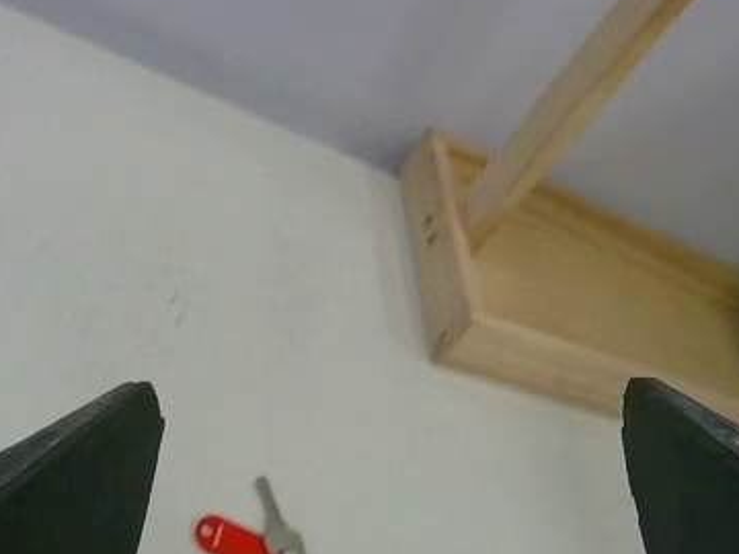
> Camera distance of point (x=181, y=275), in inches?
About 19.9 inches.
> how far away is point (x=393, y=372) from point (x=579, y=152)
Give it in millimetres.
~334 millimetres
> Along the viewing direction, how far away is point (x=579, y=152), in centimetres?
About 75.5 centimetres from the camera.
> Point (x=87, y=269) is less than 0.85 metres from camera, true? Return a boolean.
True
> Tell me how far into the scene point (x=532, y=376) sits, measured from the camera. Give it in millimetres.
587 millimetres, roughly.
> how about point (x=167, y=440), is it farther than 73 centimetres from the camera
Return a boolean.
False
